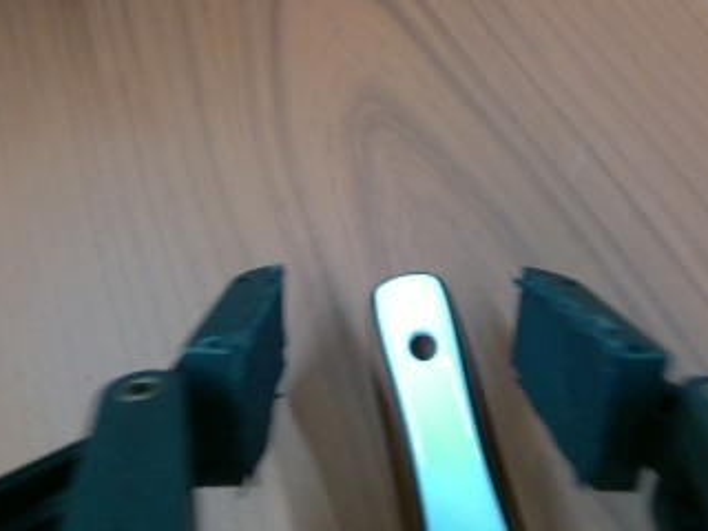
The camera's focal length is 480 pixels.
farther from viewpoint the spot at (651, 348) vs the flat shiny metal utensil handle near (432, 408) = flat shiny metal utensil handle near (432, 408)
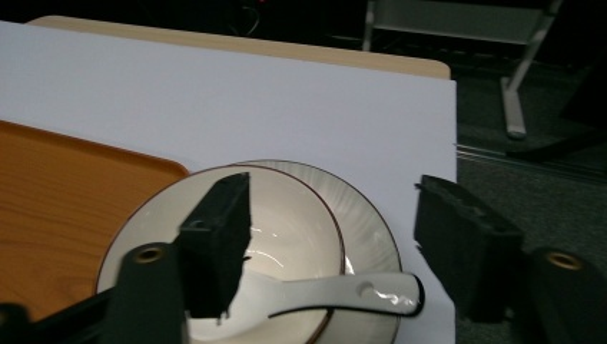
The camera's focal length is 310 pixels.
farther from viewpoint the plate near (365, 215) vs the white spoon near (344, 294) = plate
